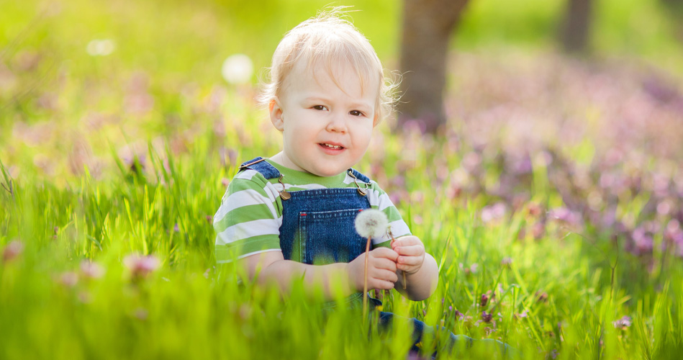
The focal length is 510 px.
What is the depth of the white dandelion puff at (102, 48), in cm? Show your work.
Edge pixels: (85, 48), (115, 47)
True size: about 32.7 cm
Size in pixels = sqrt((115 - 85)^2 + (48 - 47)^2) = 30 px
Distance from the camera = focal length * true size / size in pixels = 510 * 32.7 / 30 = 555.9 cm
